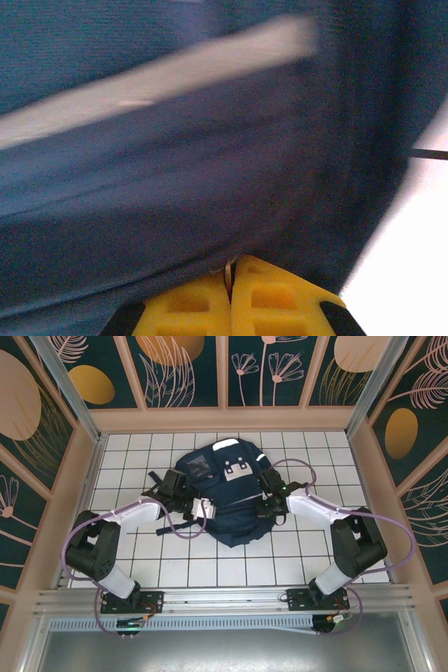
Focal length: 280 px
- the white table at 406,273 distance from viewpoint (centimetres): 13.4
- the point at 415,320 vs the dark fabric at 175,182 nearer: dark fabric at 175,182
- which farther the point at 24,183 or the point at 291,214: point at 291,214
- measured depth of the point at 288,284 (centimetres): 7.0
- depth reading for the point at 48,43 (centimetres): 7.1
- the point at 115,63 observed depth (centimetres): 7.4
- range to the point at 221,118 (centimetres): 7.7
